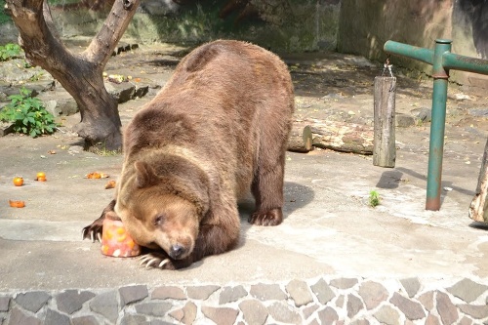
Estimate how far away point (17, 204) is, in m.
5.875
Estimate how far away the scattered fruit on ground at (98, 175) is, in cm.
702.3
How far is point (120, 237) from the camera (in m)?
4.707
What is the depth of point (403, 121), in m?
10.617
